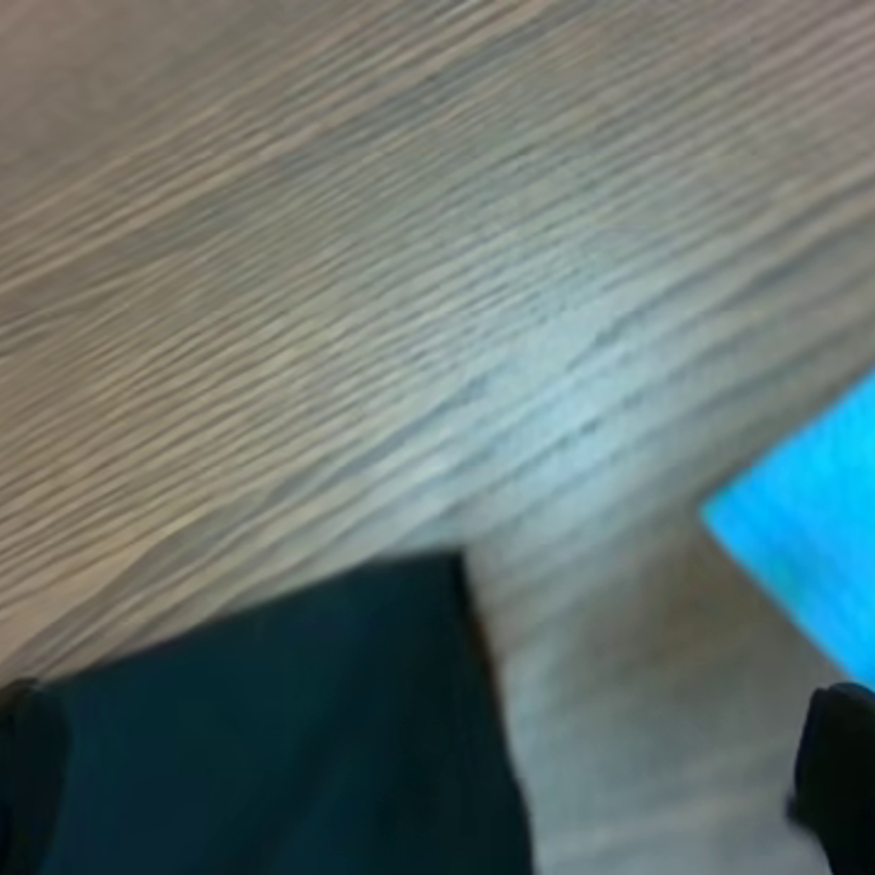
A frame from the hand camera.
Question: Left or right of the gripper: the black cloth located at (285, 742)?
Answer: Left

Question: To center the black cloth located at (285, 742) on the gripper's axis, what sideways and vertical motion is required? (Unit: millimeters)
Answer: Left 44 millimeters, down 109 millimeters

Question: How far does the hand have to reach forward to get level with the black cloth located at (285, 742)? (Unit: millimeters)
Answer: 102 millimeters

